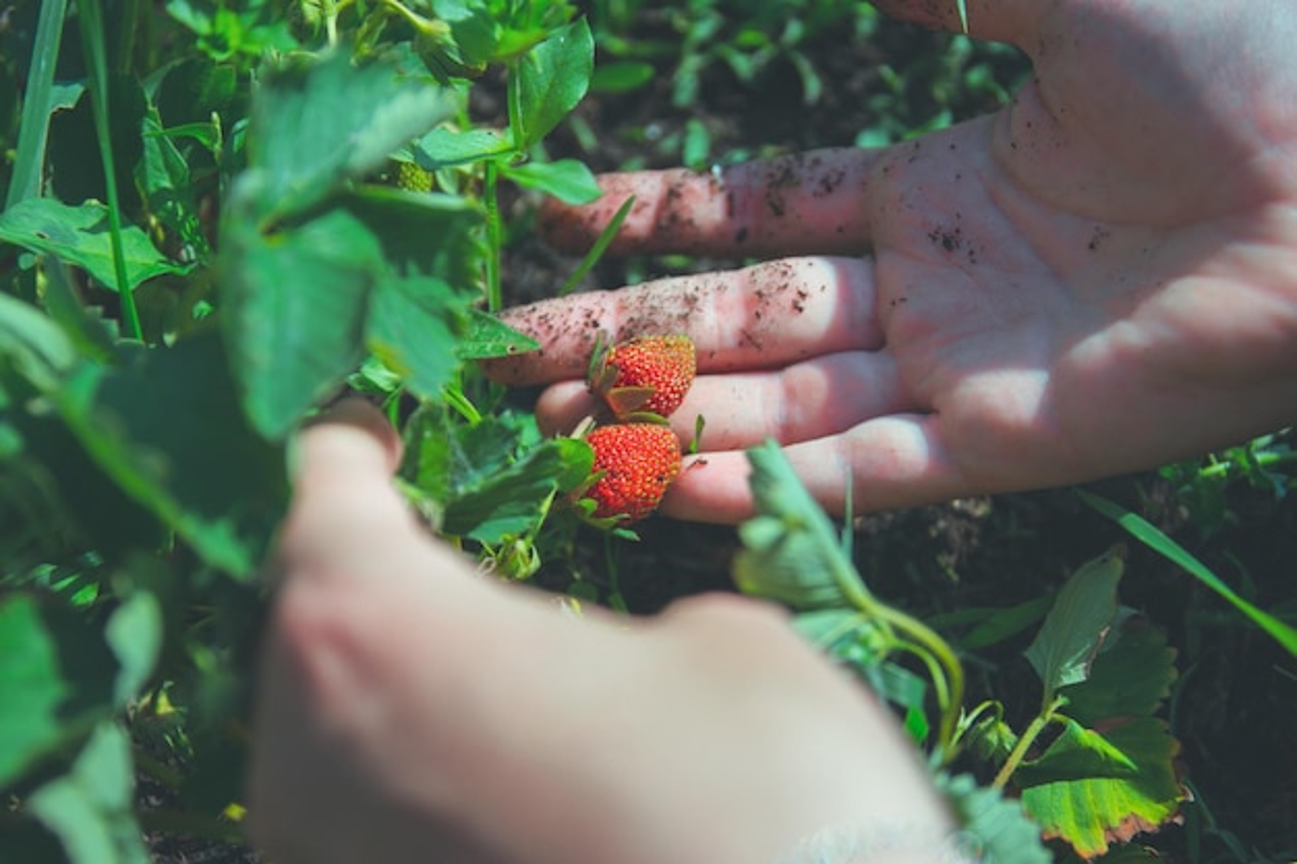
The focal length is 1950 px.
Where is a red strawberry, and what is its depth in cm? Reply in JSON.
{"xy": [643, 376], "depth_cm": 43.6}
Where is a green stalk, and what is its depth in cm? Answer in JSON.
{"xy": [937, 668], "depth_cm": 31.3}
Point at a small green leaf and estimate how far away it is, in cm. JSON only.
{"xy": [295, 309], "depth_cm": 28.7}
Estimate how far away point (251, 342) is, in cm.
27.9
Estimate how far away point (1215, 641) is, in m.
0.469
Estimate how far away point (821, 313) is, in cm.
47.3
